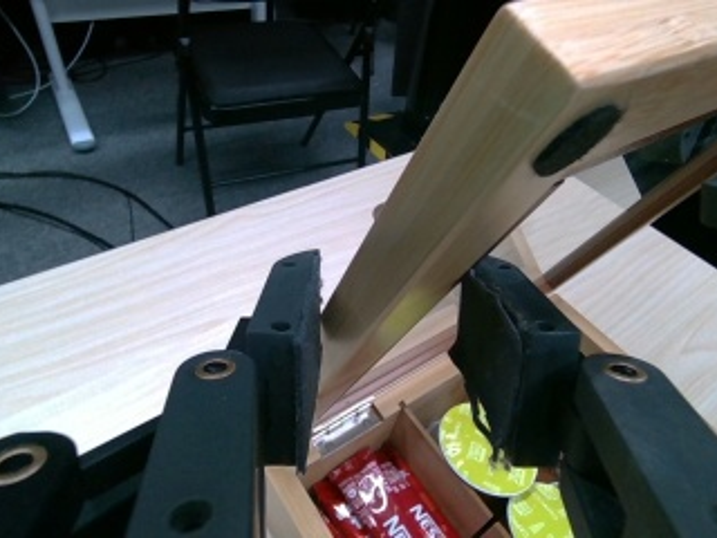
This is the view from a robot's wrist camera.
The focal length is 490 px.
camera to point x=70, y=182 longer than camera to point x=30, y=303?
yep
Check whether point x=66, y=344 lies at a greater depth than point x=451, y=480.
yep
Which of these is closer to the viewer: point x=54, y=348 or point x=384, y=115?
point x=54, y=348
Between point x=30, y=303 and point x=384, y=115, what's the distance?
63.1 inches
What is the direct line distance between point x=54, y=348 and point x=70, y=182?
50.7 inches
